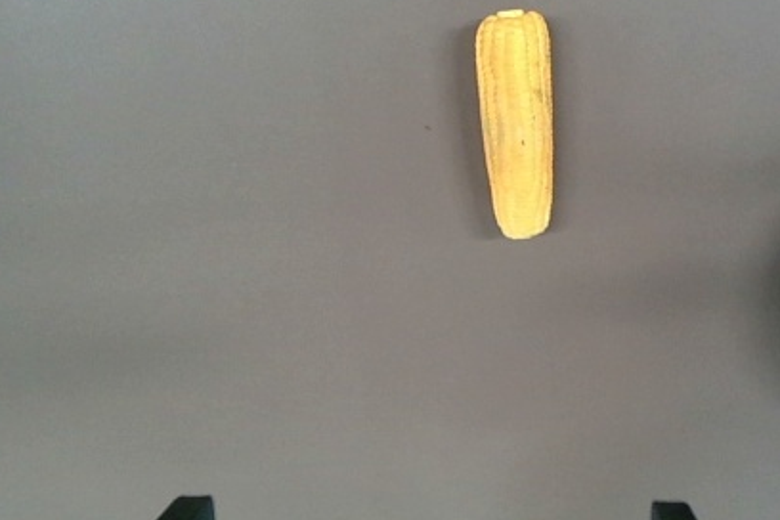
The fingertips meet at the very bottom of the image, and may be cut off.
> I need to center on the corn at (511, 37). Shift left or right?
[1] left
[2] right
[2]
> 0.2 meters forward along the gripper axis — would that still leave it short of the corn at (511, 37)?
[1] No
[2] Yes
[2]
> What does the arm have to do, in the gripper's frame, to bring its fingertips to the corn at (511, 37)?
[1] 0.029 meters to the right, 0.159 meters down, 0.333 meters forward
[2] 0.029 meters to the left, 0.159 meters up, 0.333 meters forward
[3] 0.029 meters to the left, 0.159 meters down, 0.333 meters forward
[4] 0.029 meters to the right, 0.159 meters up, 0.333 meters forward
[4]
